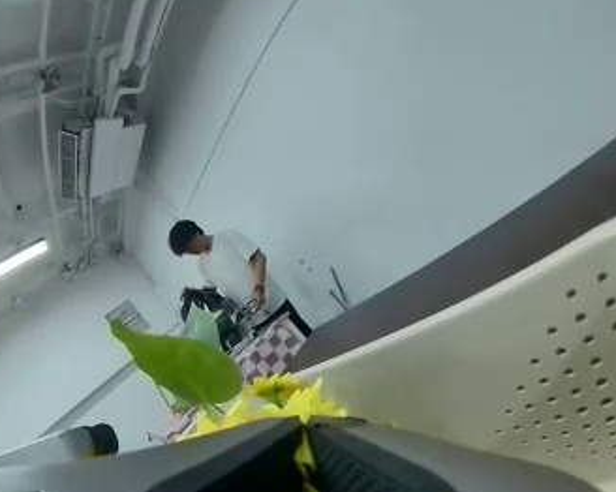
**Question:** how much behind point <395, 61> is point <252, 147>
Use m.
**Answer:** 0.70

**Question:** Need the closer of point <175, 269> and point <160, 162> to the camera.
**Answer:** point <160, 162>

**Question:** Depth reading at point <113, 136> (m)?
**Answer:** 2.06

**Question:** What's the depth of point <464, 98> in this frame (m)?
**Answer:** 1.24

